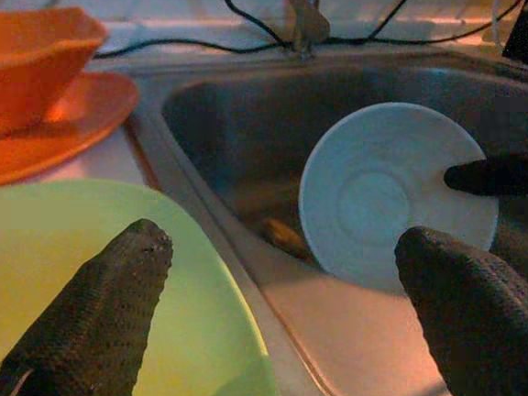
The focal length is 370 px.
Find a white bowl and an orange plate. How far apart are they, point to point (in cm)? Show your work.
White bowl: pixel (372, 184), depth ≈ 32.8 cm
Orange plate: pixel (97, 100), depth ≈ 29.0 cm
Gap across the image ≈ 23.7 cm
Depth gap = 32.8 − 29.0 = 3.8 cm
Distance = √(gap across the image² + depth gap²) = √(23.7² + 3.8²) = 24.0 cm
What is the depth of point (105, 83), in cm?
30.7
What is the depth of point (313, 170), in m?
0.294
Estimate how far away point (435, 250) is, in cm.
8.5
